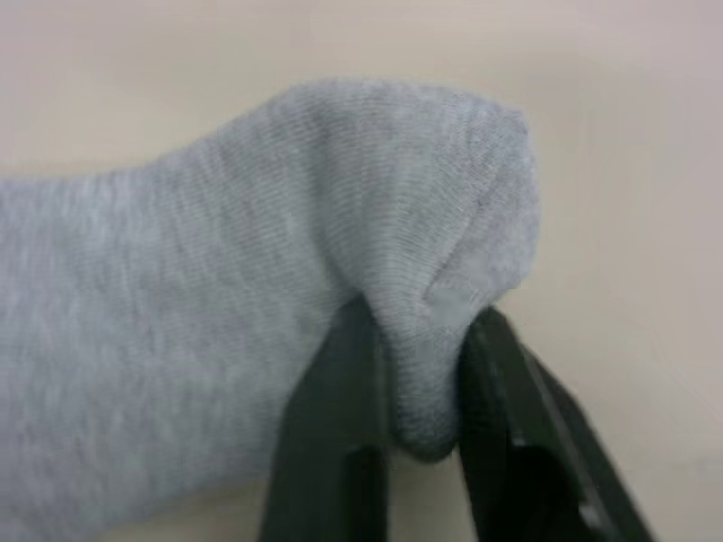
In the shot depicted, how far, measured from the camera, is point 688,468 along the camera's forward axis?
8.7cm

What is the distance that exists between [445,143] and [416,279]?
0.025 meters

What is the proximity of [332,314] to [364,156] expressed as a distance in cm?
3.0

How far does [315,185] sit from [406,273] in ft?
0.089

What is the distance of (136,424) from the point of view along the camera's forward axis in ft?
0.264

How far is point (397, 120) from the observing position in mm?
81

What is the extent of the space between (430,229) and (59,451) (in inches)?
3.00

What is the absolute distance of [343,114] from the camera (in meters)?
0.083

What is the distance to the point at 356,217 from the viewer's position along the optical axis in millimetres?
84

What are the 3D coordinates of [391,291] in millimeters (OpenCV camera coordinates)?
(5, 4, 75)

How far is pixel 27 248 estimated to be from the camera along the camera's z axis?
0.288ft

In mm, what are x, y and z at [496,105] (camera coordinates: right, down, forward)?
(26, -31, 85)

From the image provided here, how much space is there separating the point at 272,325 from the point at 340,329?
2.4 centimetres

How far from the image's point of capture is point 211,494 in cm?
8.1

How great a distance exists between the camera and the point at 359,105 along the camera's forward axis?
83 mm

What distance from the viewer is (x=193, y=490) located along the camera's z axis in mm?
80

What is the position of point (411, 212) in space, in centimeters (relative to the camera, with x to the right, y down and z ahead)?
(0.9, -1.0, 7.8)

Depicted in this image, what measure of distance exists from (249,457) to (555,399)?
53mm
